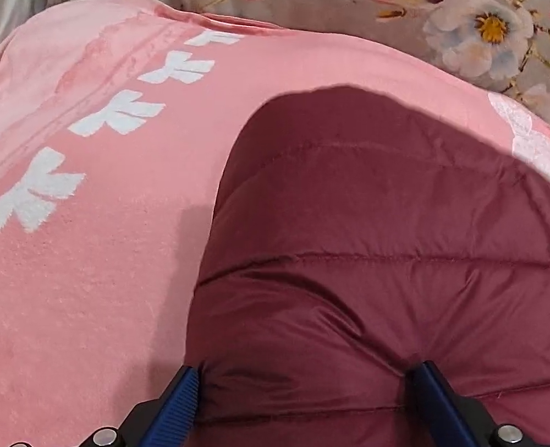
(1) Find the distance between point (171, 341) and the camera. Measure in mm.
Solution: 184 mm
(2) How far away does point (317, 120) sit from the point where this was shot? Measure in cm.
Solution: 16.9 cm
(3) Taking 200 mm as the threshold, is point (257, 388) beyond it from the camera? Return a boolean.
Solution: false
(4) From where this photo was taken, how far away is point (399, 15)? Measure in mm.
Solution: 523 mm
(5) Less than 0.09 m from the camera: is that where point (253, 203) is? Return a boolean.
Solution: false
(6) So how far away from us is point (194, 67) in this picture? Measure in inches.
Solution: 18.9 in
